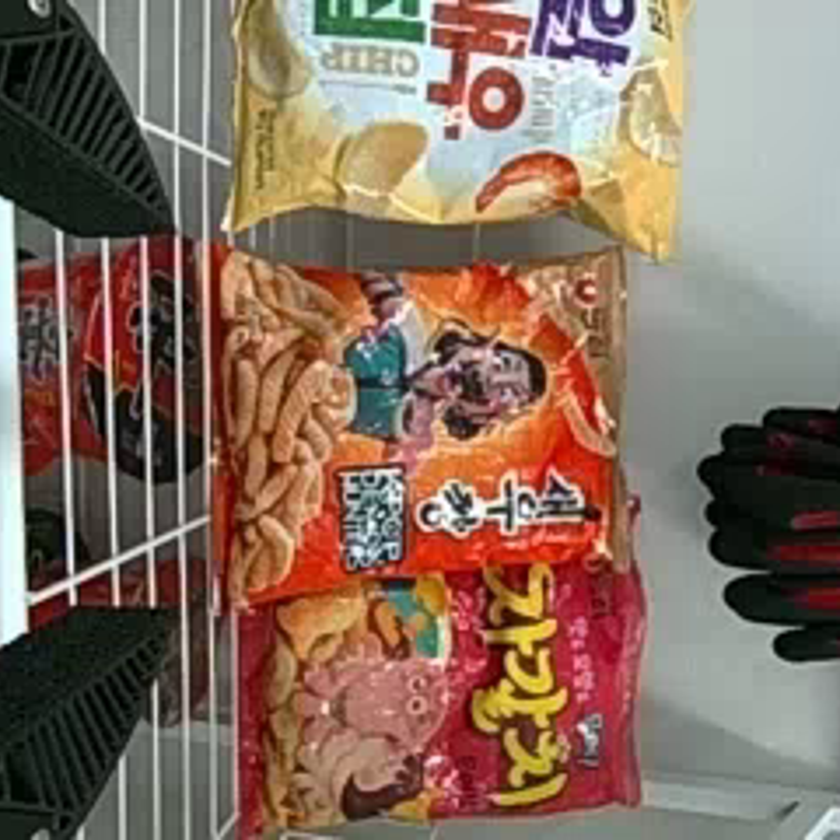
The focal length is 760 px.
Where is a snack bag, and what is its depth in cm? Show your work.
Pixel: (439, 113)
Endpoints: (236, 115), (680, 129)
Size in the image = √((680 - 236)² + (129 - 115)²) = 444 px
True size ≈ 22.0 cm
Distance from the camera = focal length · true size / size in the image = 760 · 22.0 / 444 = 37.7 cm
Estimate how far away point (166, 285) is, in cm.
38.2
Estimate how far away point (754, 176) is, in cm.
42.3
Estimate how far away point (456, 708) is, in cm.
40.1
